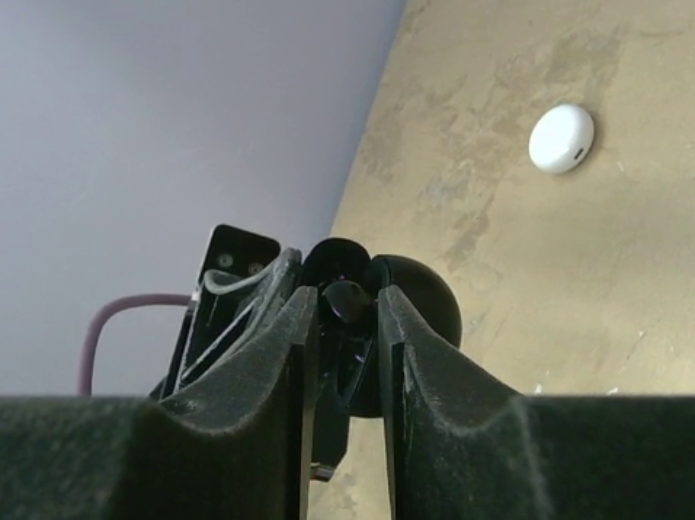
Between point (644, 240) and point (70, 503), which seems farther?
point (644, 240)

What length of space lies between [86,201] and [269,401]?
2.149ft

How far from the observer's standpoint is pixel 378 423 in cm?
52.0

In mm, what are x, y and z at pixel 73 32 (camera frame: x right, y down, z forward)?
(-309, -256, 632)

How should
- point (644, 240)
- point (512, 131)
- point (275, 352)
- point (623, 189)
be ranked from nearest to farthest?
point (275, 352)
point (644, 240)
point (623, 189)
point (512, 131)

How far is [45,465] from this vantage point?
0.033 metres

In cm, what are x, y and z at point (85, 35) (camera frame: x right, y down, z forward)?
(-29.8, -25.5, 63.7)

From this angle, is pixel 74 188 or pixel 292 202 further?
pixel 292 202

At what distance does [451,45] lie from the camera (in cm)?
60.0

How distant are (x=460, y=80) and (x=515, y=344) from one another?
0.957 ft

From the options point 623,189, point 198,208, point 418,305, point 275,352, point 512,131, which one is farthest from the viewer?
point 198,208

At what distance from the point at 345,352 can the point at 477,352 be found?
283 mm

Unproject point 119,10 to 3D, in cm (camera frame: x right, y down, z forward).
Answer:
(-26.3, -28.9, 64.8)

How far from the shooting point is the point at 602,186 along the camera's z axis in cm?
36.5

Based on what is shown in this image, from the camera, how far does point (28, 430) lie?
3.5 centimetres

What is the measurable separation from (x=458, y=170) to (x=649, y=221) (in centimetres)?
21.3

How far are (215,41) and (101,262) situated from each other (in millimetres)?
301

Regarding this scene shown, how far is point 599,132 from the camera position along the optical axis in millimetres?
380

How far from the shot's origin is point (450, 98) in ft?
1.871

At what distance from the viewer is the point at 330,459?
221mm

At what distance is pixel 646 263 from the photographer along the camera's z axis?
322 millimetres

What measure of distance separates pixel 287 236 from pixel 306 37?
0.262 meters

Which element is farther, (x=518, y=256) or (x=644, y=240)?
(x=518, y=256)
